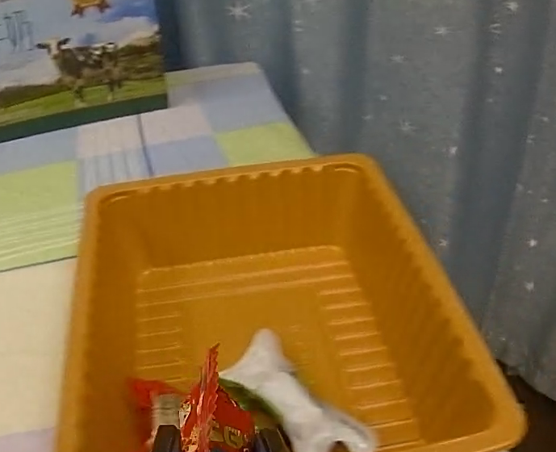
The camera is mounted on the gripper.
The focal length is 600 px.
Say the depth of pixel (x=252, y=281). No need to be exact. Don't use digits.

forty-four centimetres

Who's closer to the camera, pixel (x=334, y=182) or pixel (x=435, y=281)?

pixel (x=435, y=281)

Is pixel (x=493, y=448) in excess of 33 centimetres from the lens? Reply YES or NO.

NO

